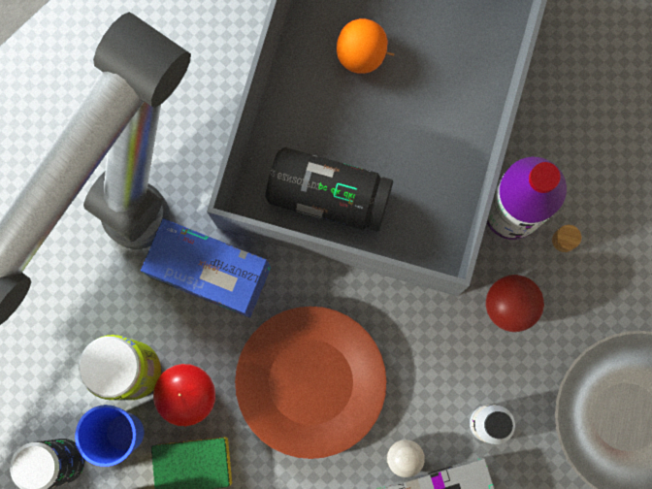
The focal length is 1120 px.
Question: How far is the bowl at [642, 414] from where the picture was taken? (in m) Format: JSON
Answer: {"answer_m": 1.32}

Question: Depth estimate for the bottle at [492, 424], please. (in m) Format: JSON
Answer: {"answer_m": 1.24}

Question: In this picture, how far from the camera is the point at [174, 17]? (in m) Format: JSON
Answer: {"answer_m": 1.39}

